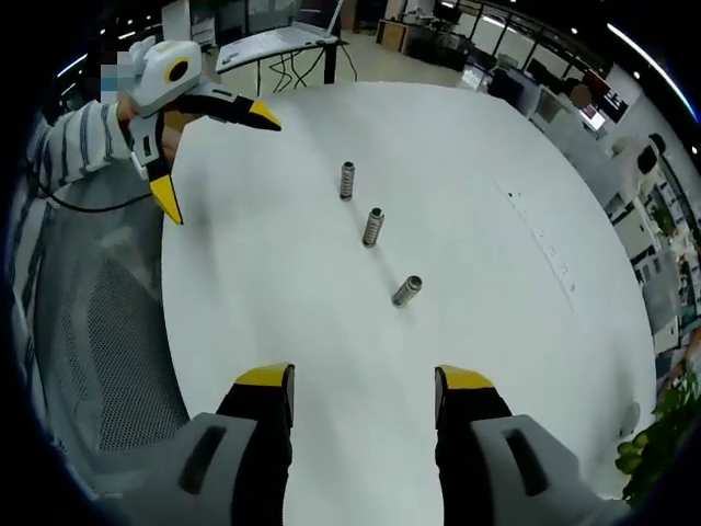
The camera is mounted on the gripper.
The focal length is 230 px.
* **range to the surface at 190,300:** 0.22 meters
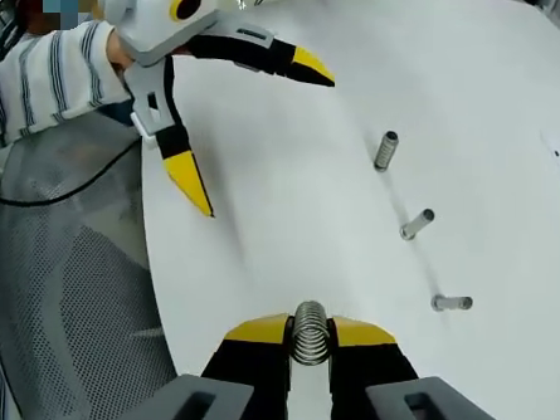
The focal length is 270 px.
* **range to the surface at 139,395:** 0.21 meters
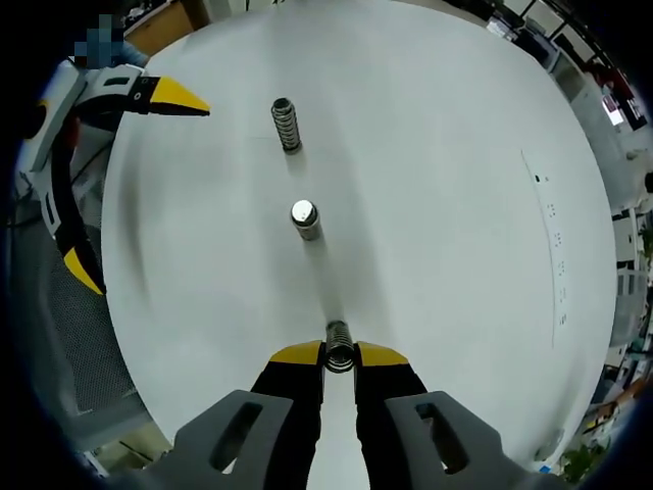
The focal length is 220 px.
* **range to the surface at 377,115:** 0.17 meters
